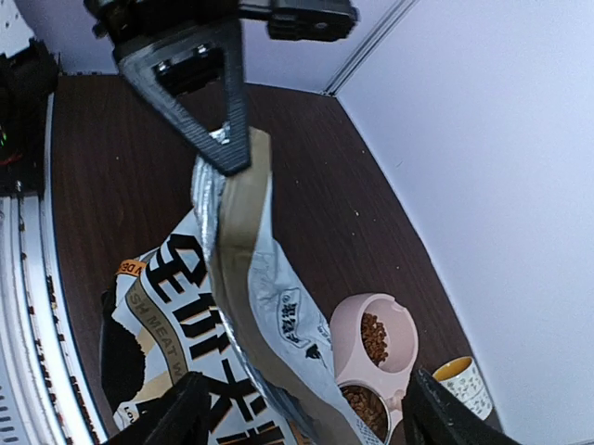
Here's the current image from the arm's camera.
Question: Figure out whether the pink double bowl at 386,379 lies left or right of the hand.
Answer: The pink double bowl at 386,379? right.

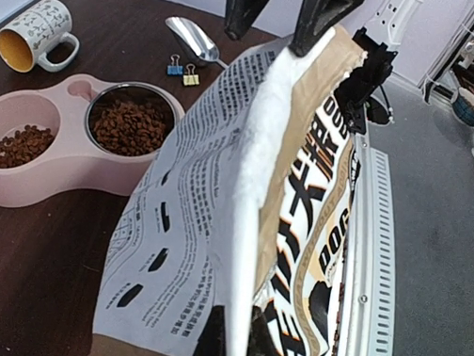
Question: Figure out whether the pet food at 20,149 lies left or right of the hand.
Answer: The pet food at 20,149? left.

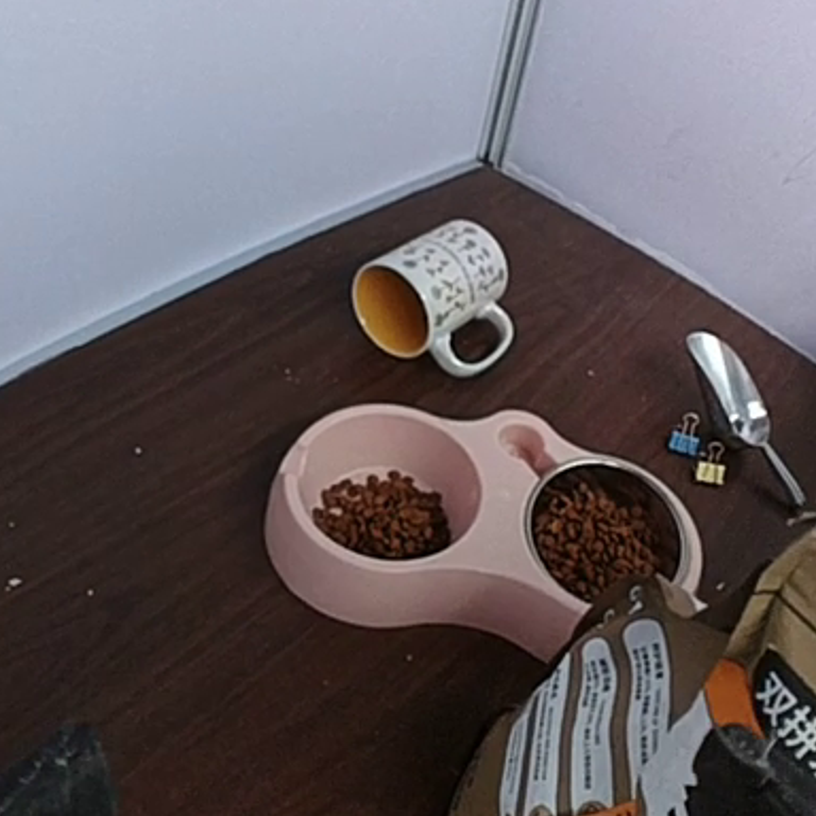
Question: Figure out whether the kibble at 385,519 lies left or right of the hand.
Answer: The kibble at 385,519? left.

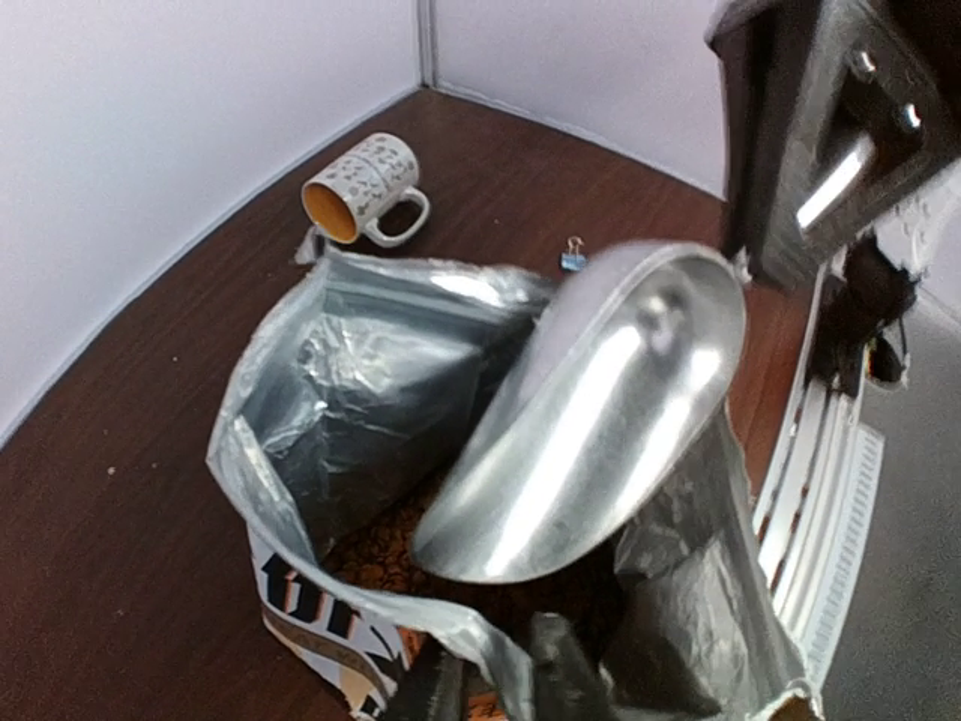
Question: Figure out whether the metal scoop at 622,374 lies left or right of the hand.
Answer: The metal scoop at 622,374? right.

